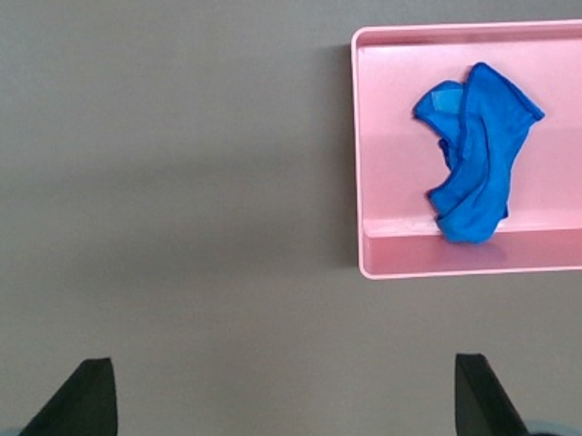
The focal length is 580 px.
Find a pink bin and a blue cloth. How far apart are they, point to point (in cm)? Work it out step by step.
Pink bin: pixel (515, 256), depth ≈ 59.3 cm
Blue cloth: pixel (475, 154), depth ≈ 60.7 cm
Offset across the image ≈ 11.3 cm
Depth offset = 60.7 - 59.3 = 1.4 cm
Distance = √(offset across the image² + depth offset²) = √(11.3² + 1.4²) = 11.4 cm
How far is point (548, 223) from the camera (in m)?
0.652
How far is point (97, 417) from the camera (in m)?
0.139
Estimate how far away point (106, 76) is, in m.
0.629
